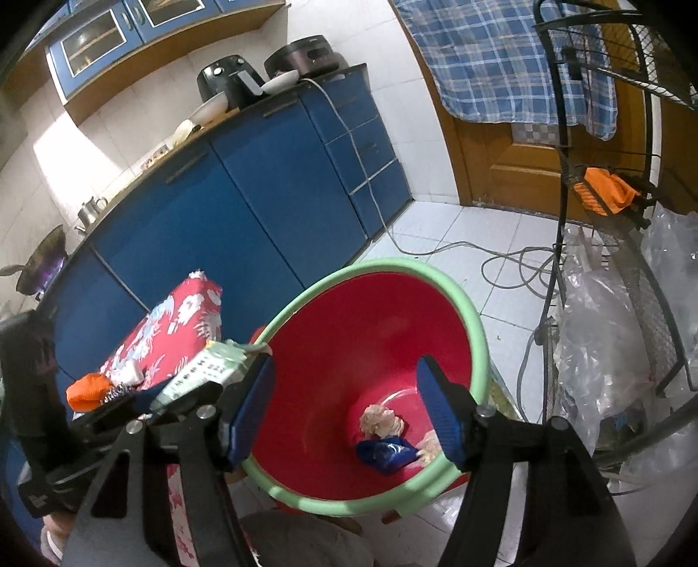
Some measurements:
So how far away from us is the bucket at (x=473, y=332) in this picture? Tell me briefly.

About 0.178 metres.

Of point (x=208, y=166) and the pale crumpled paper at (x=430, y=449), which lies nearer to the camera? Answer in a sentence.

That's the pale crumpled paper at (x=430, y=449).

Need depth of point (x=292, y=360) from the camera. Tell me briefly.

Maybe 0.321 metres.

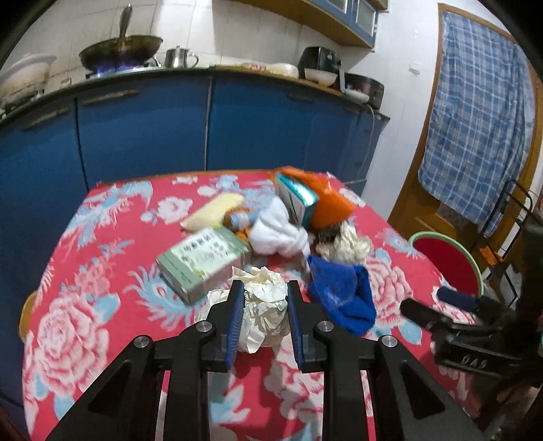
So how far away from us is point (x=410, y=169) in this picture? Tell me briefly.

About 1.131 metres.

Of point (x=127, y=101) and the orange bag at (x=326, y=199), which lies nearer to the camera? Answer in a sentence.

That's the orange bag at (x=326, y=199).

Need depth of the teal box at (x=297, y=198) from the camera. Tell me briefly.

Maybe 0.208 metres.

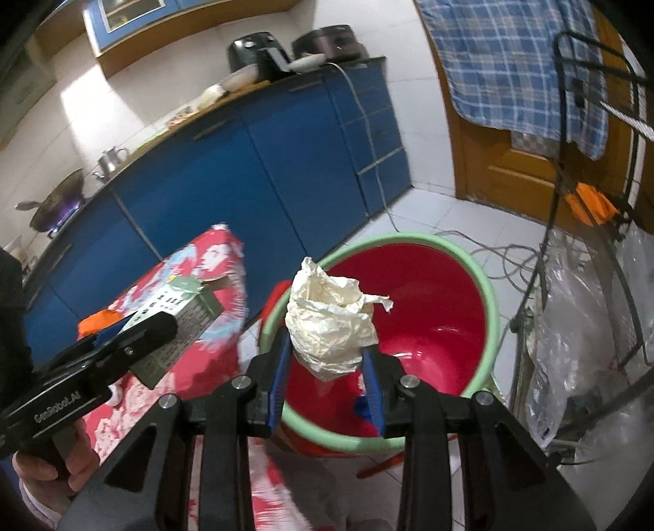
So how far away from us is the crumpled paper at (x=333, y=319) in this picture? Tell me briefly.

About 0.104 metres.

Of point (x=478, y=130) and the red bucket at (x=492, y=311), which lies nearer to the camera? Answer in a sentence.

That's the red bucket at (x=492, y=311).

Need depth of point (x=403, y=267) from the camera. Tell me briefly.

Maybe 0.318 metres.

